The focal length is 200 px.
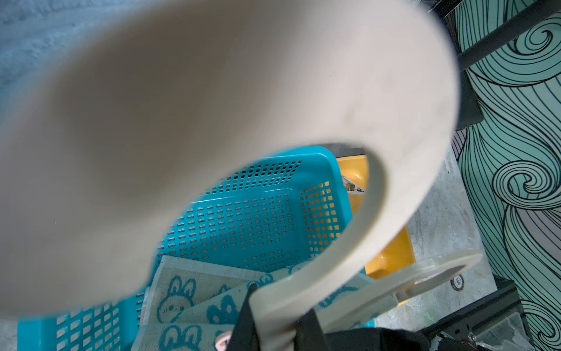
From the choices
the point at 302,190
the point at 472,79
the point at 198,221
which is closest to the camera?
the point at 198,221

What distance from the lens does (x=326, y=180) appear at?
30.6cm

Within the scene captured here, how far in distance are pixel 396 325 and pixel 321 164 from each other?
0.35 m

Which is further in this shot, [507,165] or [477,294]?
[507,165]

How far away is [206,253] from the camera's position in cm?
31.4

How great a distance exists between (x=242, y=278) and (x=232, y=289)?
0.072 ft

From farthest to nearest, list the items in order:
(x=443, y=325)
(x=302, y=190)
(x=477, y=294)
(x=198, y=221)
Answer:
(x=477, y=294) > (x=443, y=325) > (x=302, y=190) > (x=198, y=221)

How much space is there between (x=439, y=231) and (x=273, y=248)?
0.42 meters

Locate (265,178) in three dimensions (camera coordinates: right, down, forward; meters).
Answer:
(-0.019, -0.001, 0.327)

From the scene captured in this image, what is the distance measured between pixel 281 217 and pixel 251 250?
76 millimetres

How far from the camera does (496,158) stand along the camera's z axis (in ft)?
1.71

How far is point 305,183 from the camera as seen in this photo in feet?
1.14

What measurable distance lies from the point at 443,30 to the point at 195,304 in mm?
863

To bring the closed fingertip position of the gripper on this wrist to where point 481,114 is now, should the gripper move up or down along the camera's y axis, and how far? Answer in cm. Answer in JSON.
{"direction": "up", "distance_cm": 21.0}

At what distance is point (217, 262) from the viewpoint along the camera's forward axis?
31.6 centimetres

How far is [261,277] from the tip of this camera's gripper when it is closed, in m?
0.25

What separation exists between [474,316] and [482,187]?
0.32 m

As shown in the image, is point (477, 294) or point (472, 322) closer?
point (472, 322)

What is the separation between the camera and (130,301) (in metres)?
0.27

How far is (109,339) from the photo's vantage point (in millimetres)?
238

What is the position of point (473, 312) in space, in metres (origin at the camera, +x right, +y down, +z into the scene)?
(0.452, 0.286, 0.450)

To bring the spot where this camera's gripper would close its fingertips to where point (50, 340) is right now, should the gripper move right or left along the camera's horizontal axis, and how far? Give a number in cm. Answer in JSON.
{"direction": "left", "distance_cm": 20.4}

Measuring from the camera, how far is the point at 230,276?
1.024 ft

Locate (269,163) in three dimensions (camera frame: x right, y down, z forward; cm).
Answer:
(-1.0, -2.1, 28.1)

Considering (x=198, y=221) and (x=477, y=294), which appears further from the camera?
(x=477, y=294)

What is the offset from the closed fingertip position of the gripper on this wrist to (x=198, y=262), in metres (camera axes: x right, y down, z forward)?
(-0.122, 0.070, 0.208)

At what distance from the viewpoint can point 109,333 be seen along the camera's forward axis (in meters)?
0.24
